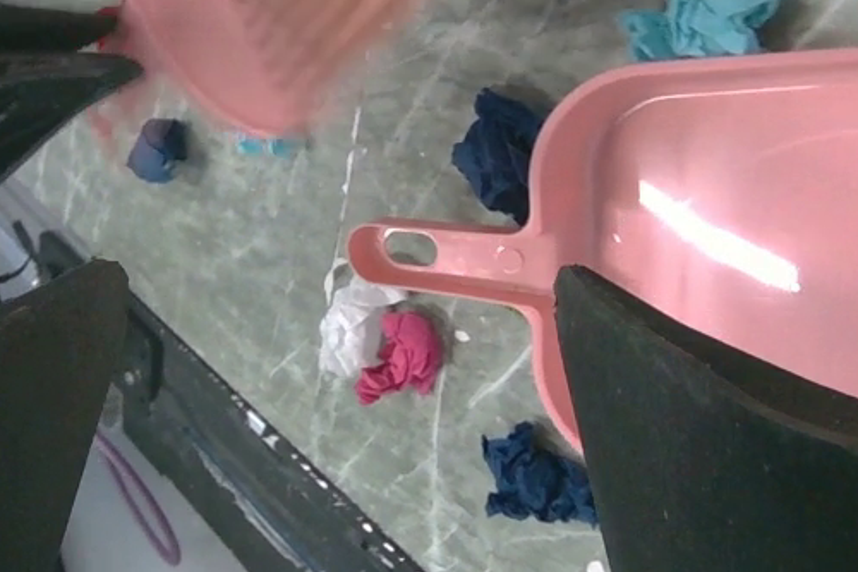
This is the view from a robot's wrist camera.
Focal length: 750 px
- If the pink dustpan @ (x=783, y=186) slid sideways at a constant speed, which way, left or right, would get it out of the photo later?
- Left.
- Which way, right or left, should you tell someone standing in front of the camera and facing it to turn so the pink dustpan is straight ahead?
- Left.
